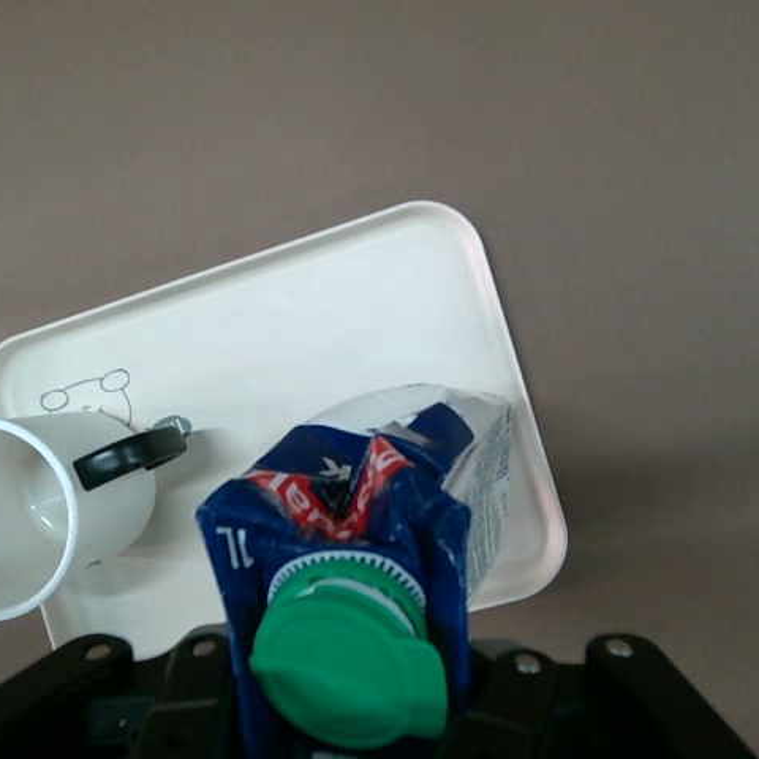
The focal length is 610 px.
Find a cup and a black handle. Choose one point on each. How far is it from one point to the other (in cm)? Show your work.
Cup: pixel (5, 505), depth: about 35.2 cm
Black handle: pixel (149, 449), depth: about 30.2 cm
Gap in the image plane: about 11.1 cm
Depth gap = 35.2 - 30.2 = 5.0 cm
Total distance = sqrt(gap in the image plane^2 + depth gap^2) = sqrt(11.1^2 + 5.0^2) = 12.2 cm
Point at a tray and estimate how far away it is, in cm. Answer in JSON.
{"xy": [236, 351], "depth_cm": 35.4}
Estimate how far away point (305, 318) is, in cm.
34.8
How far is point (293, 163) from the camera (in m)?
0.348
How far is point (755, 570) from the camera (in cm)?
32.1
